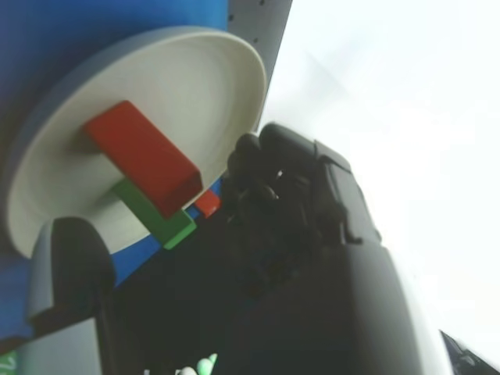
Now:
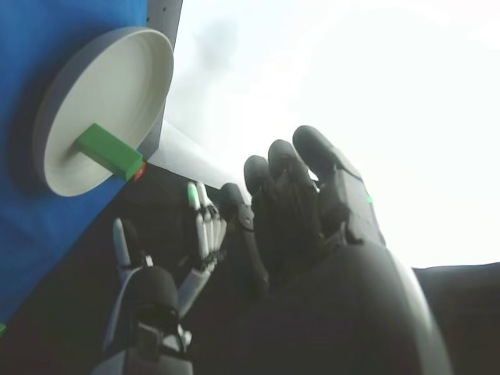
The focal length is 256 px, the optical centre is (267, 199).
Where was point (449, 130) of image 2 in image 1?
out of view
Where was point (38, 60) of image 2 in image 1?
[8, 96]
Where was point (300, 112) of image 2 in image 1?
[453, 176]
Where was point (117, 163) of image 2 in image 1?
[156, 231]
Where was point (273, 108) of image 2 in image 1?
[406, 161]
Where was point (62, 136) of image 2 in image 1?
[89, 188]
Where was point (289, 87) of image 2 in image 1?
[447, 137]
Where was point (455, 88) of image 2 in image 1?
out of view
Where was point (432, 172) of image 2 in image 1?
out of view
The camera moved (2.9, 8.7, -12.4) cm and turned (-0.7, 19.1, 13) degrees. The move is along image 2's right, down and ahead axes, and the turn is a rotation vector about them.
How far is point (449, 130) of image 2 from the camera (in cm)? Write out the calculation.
In image 1: out of view, so can't triangulate
Depth ≈ 40.0 cm
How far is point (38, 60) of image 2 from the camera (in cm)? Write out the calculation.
In image 1: (8, 96)
Lens distortion: too large to triangulate
Depth ≈ 18.4 cm
